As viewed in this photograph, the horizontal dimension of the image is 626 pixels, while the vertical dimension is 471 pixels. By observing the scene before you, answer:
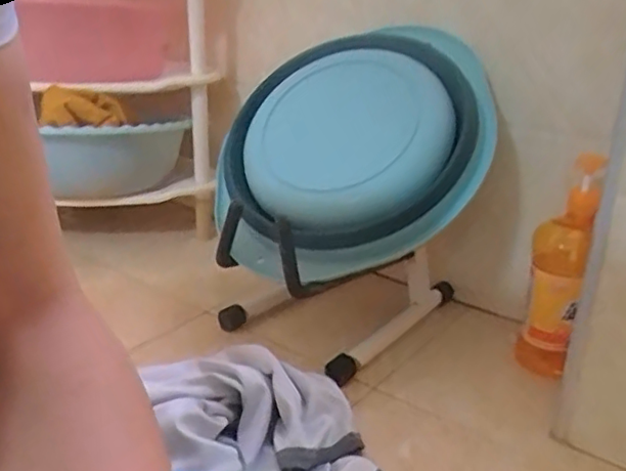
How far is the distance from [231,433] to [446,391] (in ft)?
0.94

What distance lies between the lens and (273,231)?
2.503 ft

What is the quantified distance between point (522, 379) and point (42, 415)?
25.59 inches

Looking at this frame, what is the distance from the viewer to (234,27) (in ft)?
3.61

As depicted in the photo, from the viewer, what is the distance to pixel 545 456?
2.197 ft

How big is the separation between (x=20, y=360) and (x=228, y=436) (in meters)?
0.37

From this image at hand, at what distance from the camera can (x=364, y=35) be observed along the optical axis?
0.92 meters

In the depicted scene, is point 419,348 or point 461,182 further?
point 419,348

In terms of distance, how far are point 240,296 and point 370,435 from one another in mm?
413

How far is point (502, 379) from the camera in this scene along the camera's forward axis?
2.631ft

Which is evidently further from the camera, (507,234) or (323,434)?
(507,234)

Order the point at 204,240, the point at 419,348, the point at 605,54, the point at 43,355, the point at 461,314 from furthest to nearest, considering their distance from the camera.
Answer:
the point at 204,240, the point at 461,314, the point at 419,348, the point at 605,54, the point at 43,355

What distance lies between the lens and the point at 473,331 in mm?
903

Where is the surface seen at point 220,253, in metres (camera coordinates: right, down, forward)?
(-0.116, 0.022, 0.787)

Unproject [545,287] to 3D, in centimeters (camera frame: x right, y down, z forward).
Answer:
(28.4, 6.3, 76.5)

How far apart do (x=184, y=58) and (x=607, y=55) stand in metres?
0.68

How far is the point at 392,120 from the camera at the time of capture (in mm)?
856

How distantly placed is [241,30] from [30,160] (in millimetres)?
881

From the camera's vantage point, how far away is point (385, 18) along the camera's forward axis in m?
0.90

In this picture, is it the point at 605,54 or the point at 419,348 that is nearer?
the point at 605,54

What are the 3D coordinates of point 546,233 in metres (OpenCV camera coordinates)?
(0.303, -0.002, 0.813)

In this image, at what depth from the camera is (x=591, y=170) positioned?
2.397ft

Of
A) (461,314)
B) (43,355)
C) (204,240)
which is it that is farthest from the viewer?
(204,240)
